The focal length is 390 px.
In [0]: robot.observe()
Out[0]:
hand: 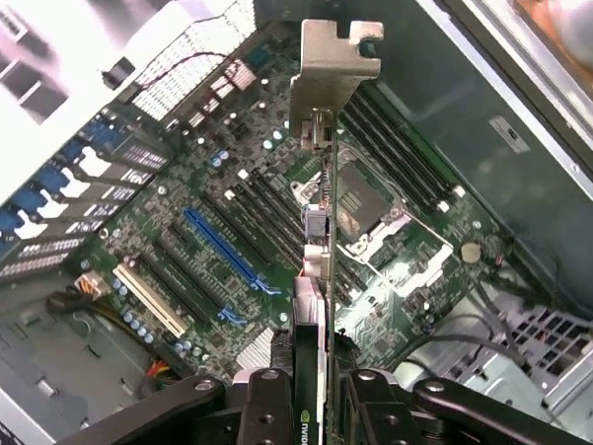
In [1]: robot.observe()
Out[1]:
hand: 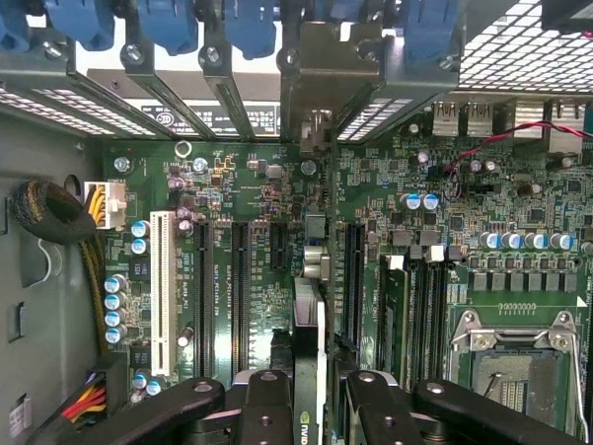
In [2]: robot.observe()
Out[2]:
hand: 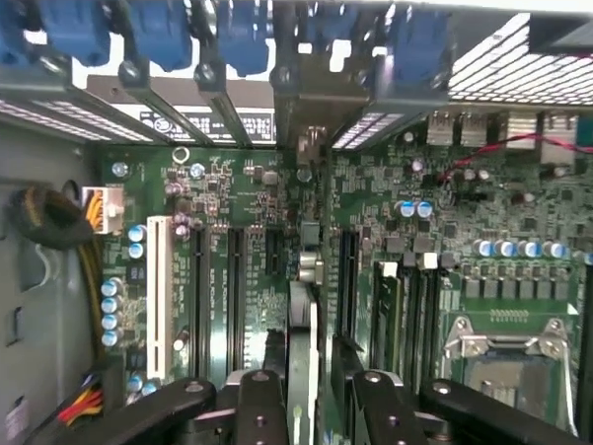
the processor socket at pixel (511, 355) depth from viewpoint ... 223 millimetres.
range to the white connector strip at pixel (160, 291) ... 203 millimetres.
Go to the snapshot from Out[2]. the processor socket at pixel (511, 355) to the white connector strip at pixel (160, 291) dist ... 201 millimetres.
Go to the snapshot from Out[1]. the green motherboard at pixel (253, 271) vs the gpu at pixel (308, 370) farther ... The green motherboard.
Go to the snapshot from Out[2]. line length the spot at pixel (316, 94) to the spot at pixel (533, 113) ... 137 millimetres.
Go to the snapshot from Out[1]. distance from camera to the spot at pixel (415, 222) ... 216 millimetres.
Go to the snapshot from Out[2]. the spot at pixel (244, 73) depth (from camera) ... 101 millimetres.
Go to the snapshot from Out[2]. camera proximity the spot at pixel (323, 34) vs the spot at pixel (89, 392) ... The spot at pixel (323, 34).
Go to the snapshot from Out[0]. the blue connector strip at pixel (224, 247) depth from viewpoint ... 355 millimetres.
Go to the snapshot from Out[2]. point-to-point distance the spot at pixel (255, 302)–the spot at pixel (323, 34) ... 153 millimetres.
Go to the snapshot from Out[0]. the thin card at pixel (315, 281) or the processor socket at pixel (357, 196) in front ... The thin card.
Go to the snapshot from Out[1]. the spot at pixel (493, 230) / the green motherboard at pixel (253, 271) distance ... 136 millimetres.
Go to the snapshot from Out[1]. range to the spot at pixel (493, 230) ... 218 millimetres.
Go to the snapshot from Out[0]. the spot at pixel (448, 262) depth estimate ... 372 millimetres.
